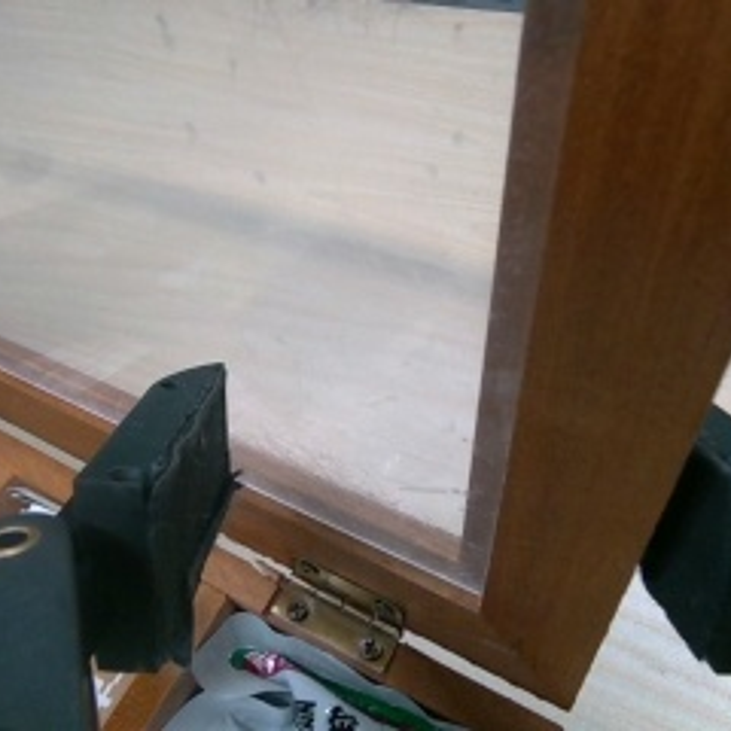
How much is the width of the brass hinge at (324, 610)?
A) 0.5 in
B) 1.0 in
A
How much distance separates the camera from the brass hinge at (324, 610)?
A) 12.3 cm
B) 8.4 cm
A
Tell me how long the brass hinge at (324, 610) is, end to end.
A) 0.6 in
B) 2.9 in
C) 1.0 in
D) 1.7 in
C
